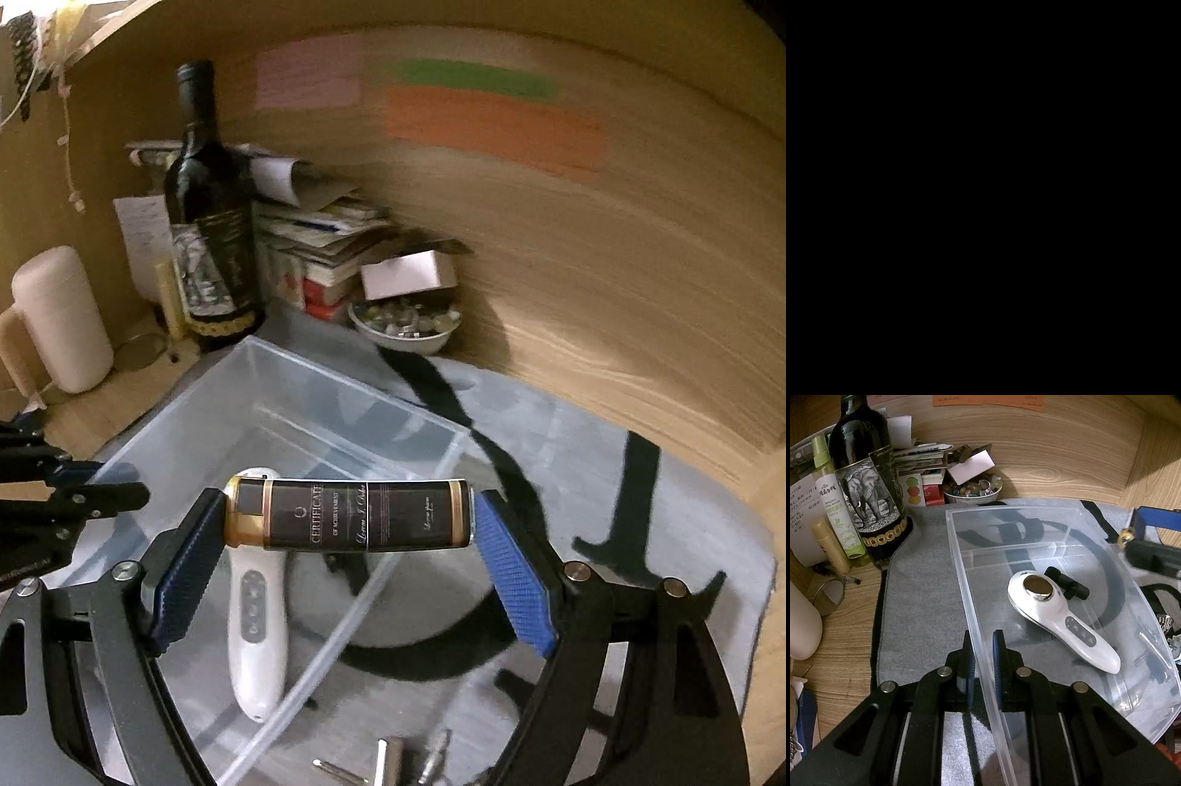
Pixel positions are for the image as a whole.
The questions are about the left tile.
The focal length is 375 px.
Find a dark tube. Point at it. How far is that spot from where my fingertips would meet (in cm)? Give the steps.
Where the fingertips would meet: at (351, 505), depth: about 12.9 cm
Dark tube: at (353, 514), depth: about 11.3 cm
Forward = object depth - fingertip depth = 11.3 - 12.9 = -1.6 cm
Right of the fingertips: about 0.0 cm
Down from the fingertips: about -0.1 cm
Total distance = sqrt(forward^2 + right^2 + down^2) = sqrt((-1.6)^2 + 0.0^2 + (-0.1)^2) = 1.6 cm
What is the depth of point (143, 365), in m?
0.376
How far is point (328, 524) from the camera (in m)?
0.111
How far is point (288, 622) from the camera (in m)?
0.193
